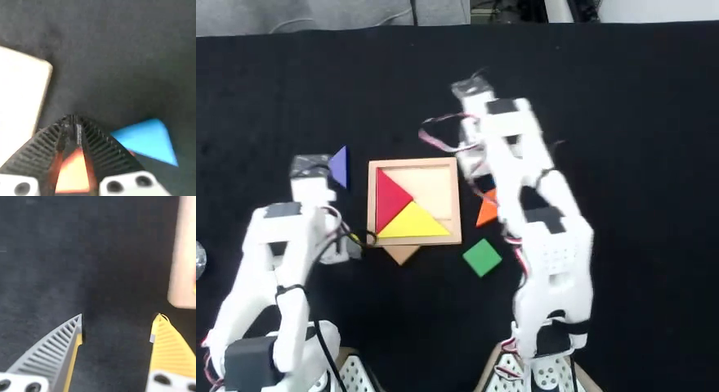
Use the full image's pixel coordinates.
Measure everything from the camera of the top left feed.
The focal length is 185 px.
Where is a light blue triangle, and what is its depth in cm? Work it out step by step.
Position in the image: (146, 139)
Endpoints: (142, 154), (154, 119)
Apparent span = √((154 - 142)² + (154 - 119)²) = 37 px
True span ≈ 2.6 cm
Depth = focal length · true span / apparent span = 185 · 2.6 / 37 = 13.0 cm
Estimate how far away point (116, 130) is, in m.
0.129
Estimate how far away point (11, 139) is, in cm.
13.4
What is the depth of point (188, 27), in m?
0.100
